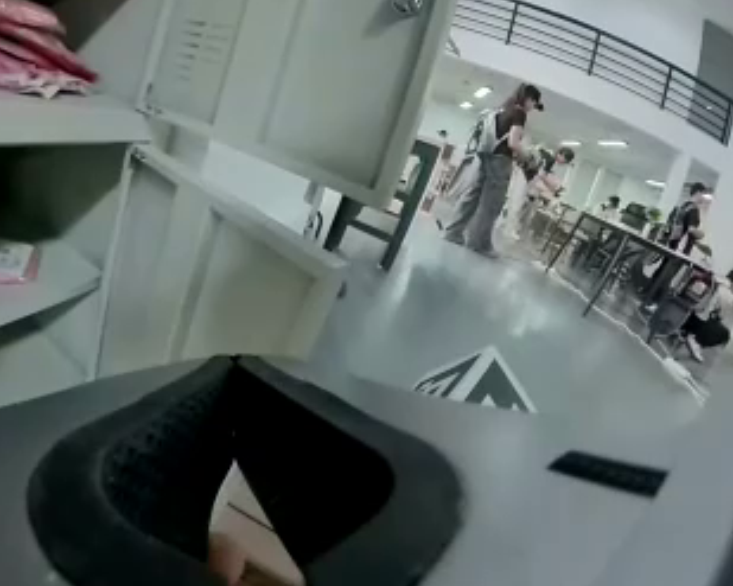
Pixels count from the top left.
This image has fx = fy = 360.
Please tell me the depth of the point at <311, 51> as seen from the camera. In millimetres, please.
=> Maybe 219mm.
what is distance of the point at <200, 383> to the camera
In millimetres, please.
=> 91mm, roughly.
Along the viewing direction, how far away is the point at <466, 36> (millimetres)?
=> I'd say 5463mm.
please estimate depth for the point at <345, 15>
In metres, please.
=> 0.206m.
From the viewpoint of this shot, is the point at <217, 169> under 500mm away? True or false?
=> True.
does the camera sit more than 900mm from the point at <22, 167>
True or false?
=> False.
